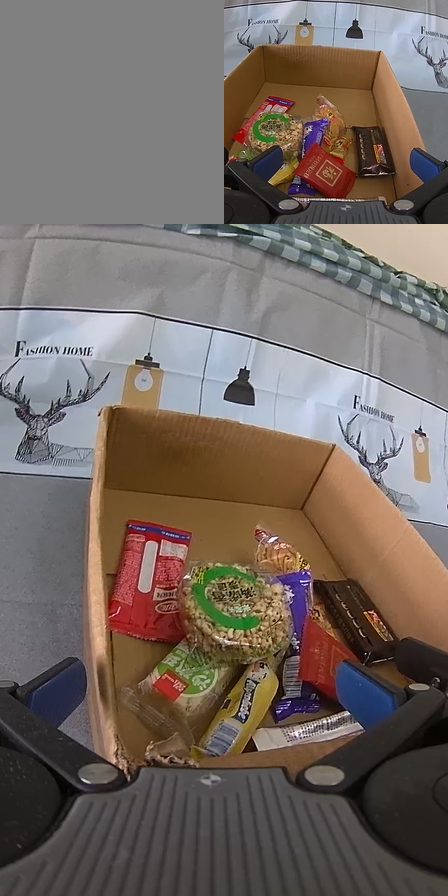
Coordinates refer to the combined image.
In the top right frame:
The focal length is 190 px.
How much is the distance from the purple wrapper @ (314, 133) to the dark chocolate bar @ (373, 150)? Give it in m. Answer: 0.094 m
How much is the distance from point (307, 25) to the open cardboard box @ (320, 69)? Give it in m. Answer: 0.259 m
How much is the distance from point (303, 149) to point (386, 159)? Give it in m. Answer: 0.122 m
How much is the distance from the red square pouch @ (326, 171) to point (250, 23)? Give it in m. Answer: 0.589 m
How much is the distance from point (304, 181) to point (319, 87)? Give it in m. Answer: 0.262 m
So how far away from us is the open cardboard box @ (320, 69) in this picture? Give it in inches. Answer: 17.1 in
